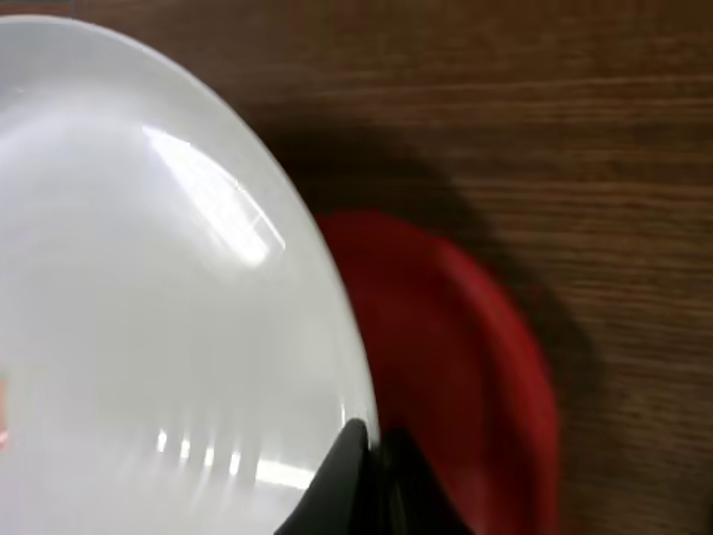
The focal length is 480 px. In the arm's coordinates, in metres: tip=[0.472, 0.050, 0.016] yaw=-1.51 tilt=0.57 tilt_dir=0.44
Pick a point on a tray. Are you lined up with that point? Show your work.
Tray: at (455, 373)
Where the gripper would land: (398, 417)
Gap right in the picture ≈ 0.014 m
Gap up in the picture ≈ 0.011 m
Picture right, in the arm's axes = (cos(yaw), sin(yaw)) = (cos(-1.51), sin(-1.51)) = (0.061, -0.998)
Picture up, in the arm's axes = (-sin(yaw), cos(yaw)) = (0.998, 0.061)
Move = gap right × picture right + gap up × picture up = 0.014 × (0.061, -0.998) + 0.011 × (0.998, 0.061) = (0.012, -0.013) m
Goal = tip + move = (0.472, 0.050) + (0.012, -0.013) = (0.484, 0.037) m
Distance to move = √(0.012² + (-0.013)²) = 0.018 m
Lined up (within 0.02 m)? 0.018 < 0.02, so yes
